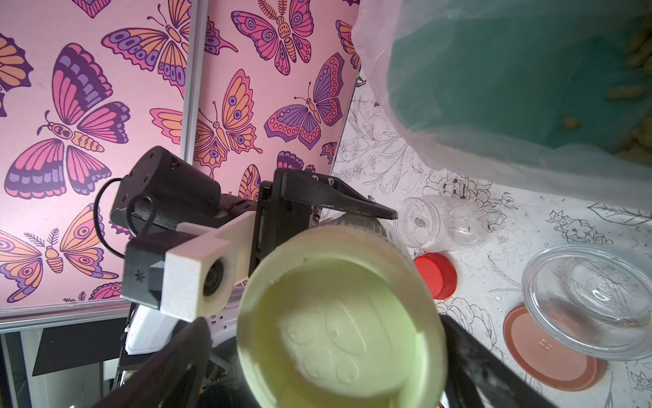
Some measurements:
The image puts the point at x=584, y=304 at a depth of 9.9 inches.
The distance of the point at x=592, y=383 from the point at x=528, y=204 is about 7.0 inches.
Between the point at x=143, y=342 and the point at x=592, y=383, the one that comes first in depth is the point at x=592, y=383.
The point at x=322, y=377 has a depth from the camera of 3.5 inches.
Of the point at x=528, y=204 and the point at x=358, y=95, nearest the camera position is the point at x=528, y=204.
